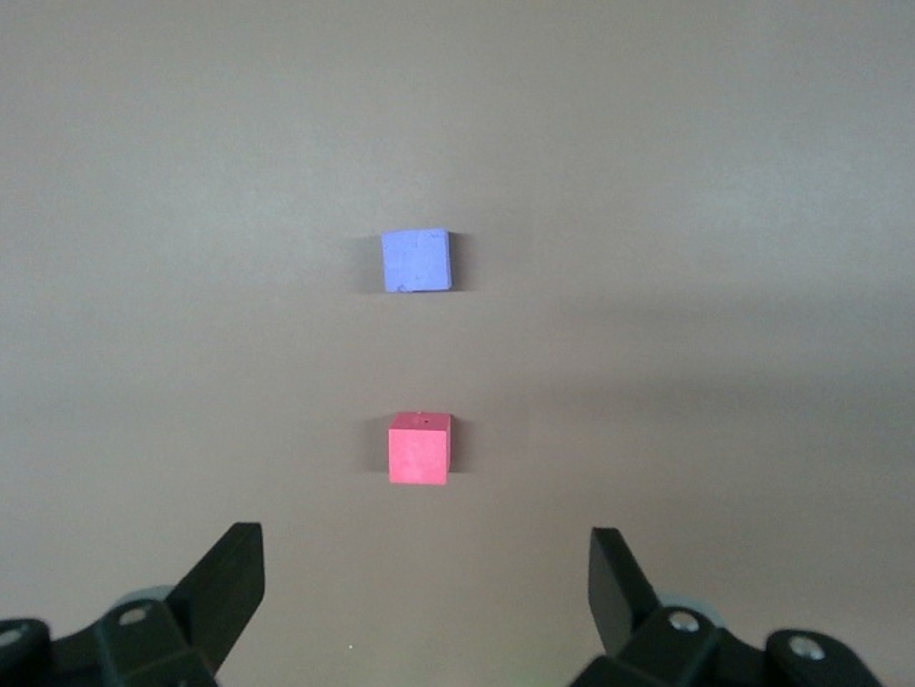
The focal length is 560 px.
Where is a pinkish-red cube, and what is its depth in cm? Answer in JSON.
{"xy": [418, 451], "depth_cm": 57.3}
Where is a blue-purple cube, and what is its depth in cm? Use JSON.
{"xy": [416, 261], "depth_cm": 53.9}
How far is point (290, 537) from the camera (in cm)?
66.1
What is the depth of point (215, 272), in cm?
60.8
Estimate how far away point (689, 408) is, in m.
0.611
